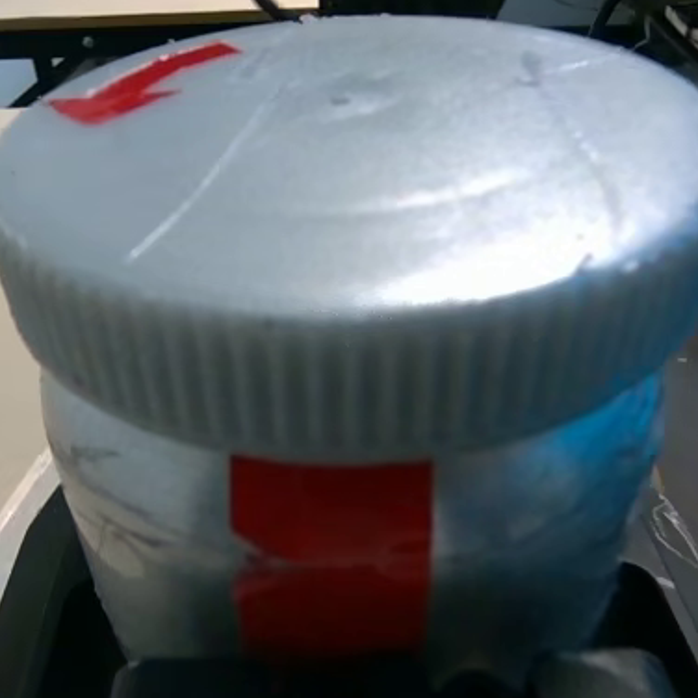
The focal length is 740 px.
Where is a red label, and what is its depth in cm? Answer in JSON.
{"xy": [342, 533], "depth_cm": 6.0}
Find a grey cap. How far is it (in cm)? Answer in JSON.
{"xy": [379, 236], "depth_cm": 5.3}
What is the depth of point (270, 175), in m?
0.06
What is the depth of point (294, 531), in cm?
6.1
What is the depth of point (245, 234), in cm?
5.4
